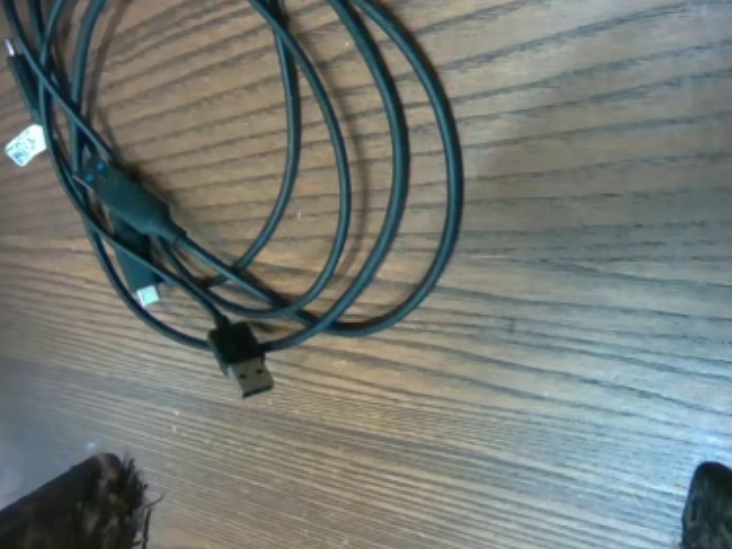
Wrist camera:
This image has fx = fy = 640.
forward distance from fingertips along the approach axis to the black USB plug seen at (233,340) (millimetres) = 129
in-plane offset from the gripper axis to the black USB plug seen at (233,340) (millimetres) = 70 left and 53 down
